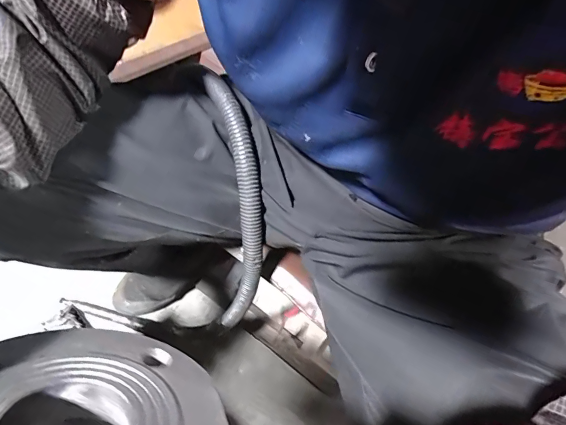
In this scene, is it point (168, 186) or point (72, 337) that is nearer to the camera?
point (72, 337)

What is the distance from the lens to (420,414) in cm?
25.1

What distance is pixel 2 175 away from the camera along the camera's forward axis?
0.789ft

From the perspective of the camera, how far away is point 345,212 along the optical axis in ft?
1.109

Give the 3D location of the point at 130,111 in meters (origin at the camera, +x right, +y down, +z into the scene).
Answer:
(-0.144, -0.094, 0.345)

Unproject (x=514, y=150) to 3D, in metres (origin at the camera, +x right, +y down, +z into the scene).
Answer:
(0.105, -0.028, 0.183)

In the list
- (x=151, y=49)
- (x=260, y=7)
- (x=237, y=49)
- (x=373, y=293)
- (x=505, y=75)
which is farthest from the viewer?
(x=151, y=49)

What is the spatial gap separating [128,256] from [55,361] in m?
0.208

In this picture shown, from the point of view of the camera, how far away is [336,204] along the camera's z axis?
1.114ft

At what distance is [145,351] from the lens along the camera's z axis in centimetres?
25.5

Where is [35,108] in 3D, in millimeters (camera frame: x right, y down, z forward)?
(-165, -69, 239)

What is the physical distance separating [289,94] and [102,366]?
21.0cm

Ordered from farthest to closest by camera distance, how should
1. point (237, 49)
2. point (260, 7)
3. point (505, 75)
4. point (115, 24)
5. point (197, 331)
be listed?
point (197, 331)
point (115, 24)
point (237, 49)
point (260, 7)
point (505, 75)

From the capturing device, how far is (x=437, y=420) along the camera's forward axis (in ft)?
0.799

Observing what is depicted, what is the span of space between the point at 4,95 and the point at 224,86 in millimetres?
187

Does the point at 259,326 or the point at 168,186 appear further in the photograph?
the point at 259,326

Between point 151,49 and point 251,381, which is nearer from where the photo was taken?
point 251,381

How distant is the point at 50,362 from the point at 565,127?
297 mm

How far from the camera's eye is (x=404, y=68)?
190 millimetres

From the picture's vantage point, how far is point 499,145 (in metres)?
0.183

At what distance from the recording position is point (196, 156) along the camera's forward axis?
1.169ft

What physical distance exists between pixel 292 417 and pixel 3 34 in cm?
57.5

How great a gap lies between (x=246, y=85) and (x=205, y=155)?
0.404ft
